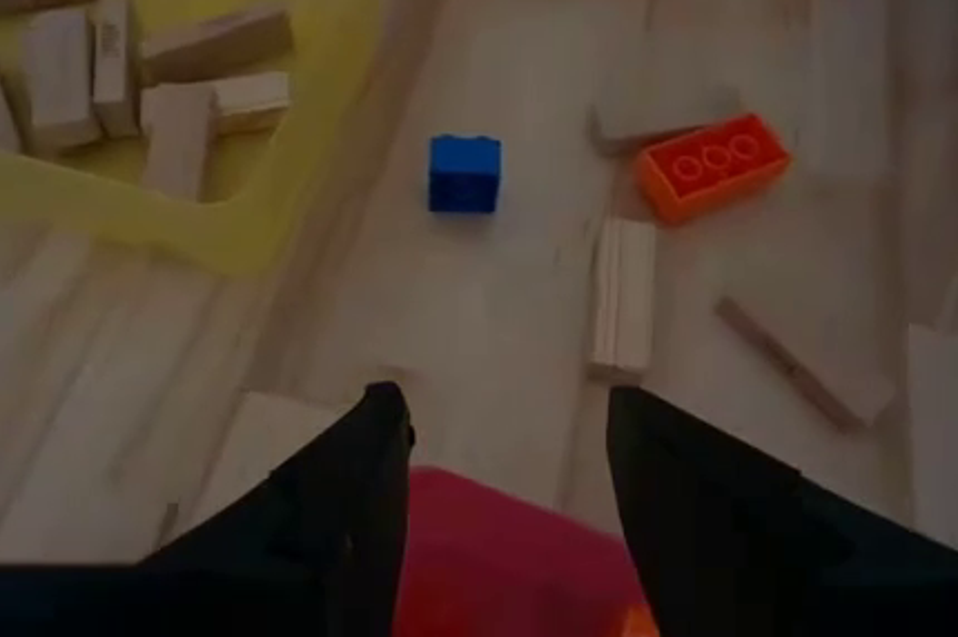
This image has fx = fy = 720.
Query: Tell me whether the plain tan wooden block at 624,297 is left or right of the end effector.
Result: right
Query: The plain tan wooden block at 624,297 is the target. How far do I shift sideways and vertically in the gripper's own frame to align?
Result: right by 0.064 meters and down by 0.050 meters
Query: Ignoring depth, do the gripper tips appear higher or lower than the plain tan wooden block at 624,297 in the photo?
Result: lower
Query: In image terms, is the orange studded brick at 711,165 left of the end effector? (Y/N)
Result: N
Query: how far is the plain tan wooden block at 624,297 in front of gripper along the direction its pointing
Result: about 0.196 meters
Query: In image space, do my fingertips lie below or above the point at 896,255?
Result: below
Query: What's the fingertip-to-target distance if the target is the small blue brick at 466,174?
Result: about 0.221 meters
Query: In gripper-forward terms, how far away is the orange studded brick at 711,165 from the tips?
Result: about 0.239 meters
